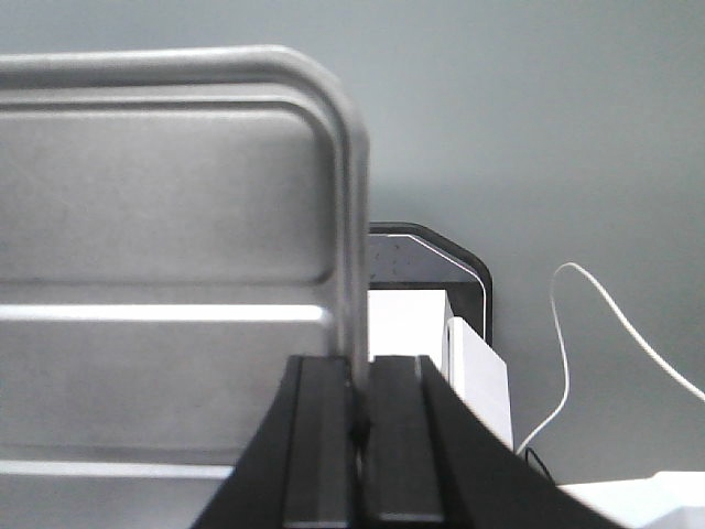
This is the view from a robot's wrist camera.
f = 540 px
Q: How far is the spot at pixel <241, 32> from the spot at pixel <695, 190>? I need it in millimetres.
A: 1030 mm.
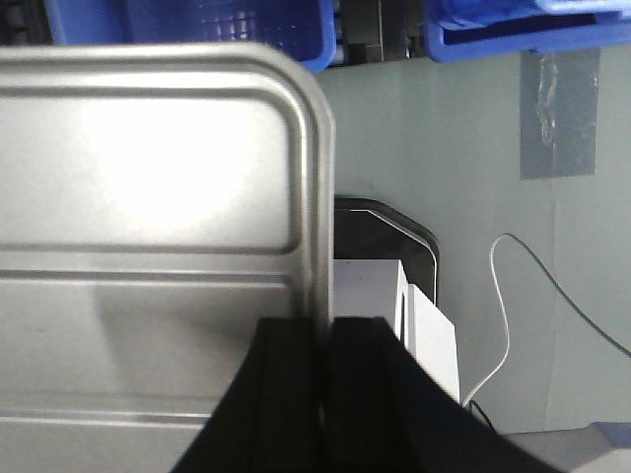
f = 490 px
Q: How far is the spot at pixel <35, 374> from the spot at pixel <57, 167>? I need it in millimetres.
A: 68 mm.
